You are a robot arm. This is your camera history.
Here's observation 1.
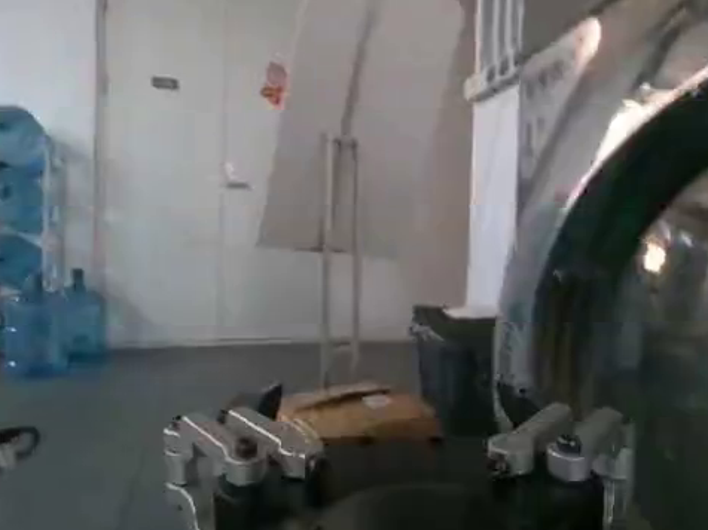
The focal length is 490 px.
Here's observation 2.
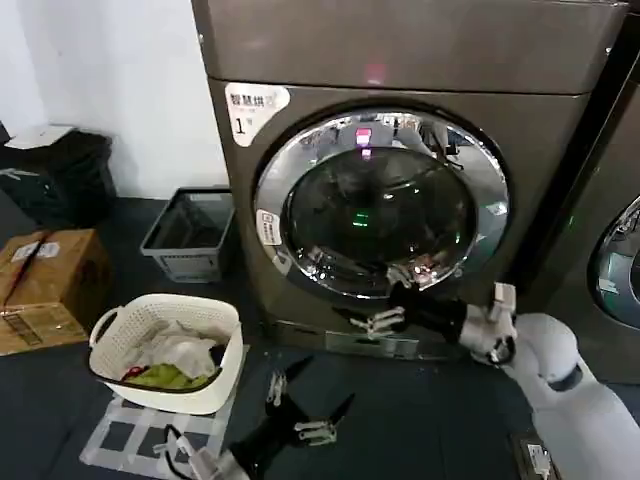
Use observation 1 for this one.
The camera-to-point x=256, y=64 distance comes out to 3.15m.
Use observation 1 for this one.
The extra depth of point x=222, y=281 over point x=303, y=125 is 1.64m.
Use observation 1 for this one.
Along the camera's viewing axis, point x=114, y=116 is 2.95m out.
